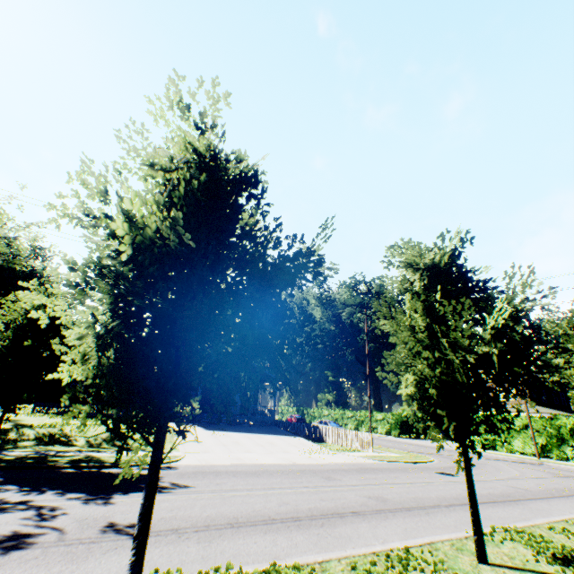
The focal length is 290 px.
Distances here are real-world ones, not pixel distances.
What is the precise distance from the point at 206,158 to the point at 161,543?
276 inches

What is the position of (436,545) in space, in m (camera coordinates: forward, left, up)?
(5.90, -3.07, -5.32)

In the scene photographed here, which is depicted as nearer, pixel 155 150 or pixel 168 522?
pixel 155 150

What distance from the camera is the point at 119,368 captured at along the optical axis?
3.54 metres

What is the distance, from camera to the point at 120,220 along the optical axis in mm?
2895

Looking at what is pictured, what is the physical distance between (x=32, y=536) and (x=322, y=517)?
6113 mm

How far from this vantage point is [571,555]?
579cm

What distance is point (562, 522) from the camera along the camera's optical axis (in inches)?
312

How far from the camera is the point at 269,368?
13.6 feet

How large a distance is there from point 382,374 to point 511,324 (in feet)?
9.84

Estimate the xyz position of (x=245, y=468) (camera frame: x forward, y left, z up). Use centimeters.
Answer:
(1230, 179, -779)

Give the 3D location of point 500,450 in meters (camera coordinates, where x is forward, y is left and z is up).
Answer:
(26.72, -19.91, -15.24)

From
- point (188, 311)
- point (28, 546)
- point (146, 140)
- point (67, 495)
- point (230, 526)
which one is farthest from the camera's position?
point (67, 495)

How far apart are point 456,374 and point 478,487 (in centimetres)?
973

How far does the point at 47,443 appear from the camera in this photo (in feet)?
47.6

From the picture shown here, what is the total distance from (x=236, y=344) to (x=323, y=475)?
1019 centimetres

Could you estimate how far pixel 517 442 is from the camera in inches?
1007

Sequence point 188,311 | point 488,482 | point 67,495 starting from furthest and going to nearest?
point 488,482, point 67,495, point 188,311

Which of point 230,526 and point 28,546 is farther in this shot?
point 230,526

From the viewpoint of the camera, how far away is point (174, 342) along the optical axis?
368 cm

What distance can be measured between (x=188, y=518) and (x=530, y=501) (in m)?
11.8

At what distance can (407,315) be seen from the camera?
726 cm
